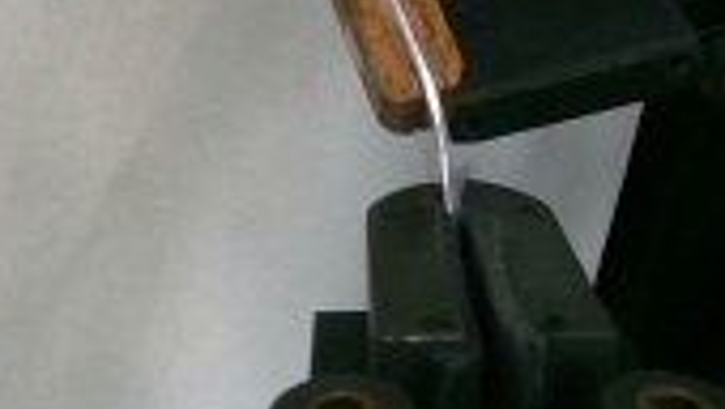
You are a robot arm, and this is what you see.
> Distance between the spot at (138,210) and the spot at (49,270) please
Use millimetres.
approximately 19mm
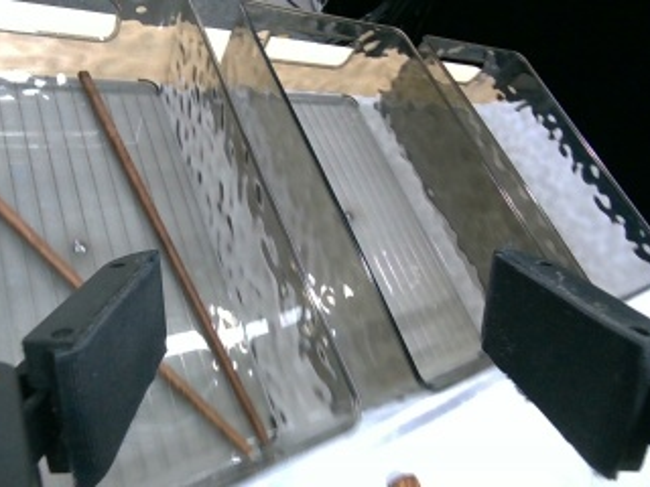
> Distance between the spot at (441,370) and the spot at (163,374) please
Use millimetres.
approximately 187mm
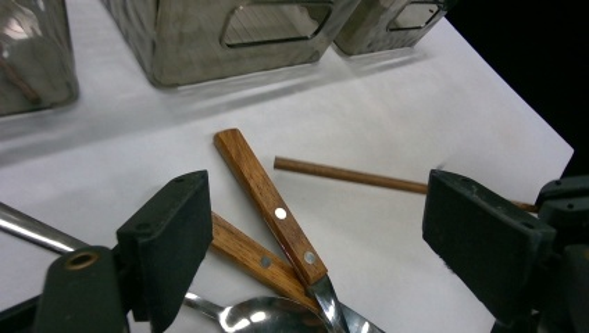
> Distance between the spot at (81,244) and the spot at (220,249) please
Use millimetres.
approximately 58mm
